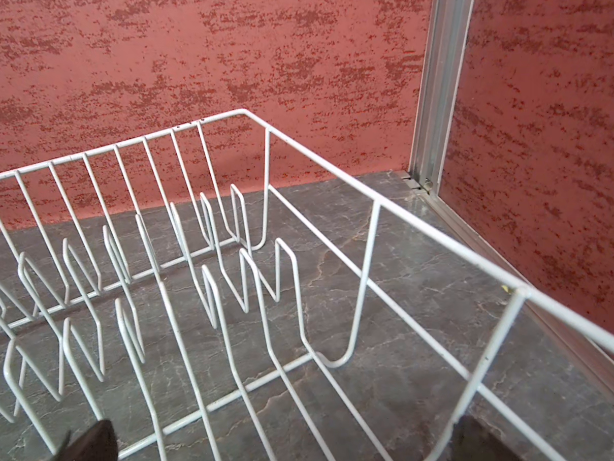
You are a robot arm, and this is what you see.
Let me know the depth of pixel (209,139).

The camera is 0.436 m from pixel (209,139).

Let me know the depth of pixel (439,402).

The camera is 0.220 m from pixel (439,402).

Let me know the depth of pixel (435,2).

The camera is 0.418 m from pixel (435,2).

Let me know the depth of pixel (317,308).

The camera is 0.285 m from pixel (317,308).

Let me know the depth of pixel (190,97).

The camera is 0.405 m from pixel (190,97).

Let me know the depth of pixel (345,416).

The camera is 0.213 m from pixel (345,416).

